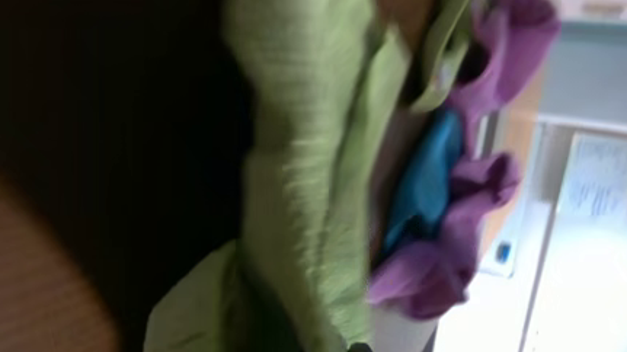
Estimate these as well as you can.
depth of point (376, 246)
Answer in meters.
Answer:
The camera is 0.419 m from point (376, 246).
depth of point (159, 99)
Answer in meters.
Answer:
The camera is 0.161 m from point (159, 99).
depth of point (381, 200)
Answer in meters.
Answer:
The camera is 0.410 m from point (381, 200).
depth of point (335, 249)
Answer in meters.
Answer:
The camera is 0.263 m from point (335, 249).
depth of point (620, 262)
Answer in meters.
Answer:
The camera is 3.177 m from point (620, 262).
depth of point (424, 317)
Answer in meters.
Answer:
The camera is 0.499 m from point (424, 317).
